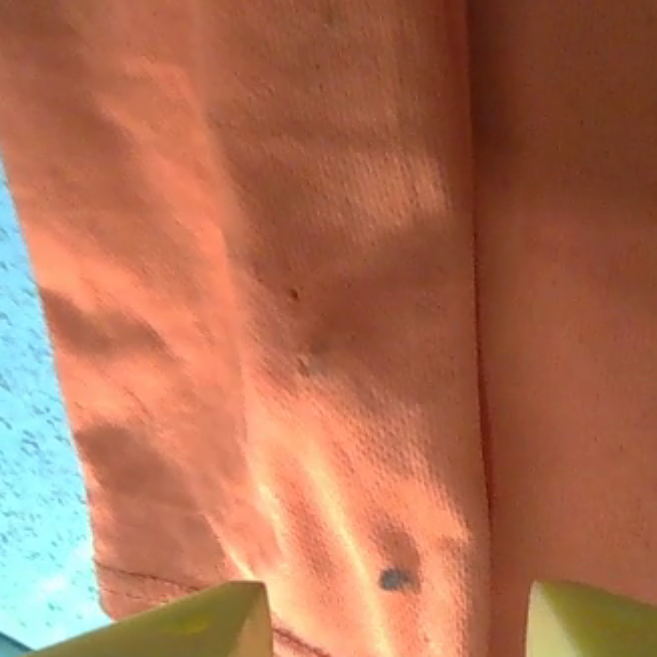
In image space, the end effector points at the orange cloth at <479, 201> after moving up.
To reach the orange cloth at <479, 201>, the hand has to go right.
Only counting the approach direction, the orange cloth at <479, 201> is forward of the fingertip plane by 2 inches.
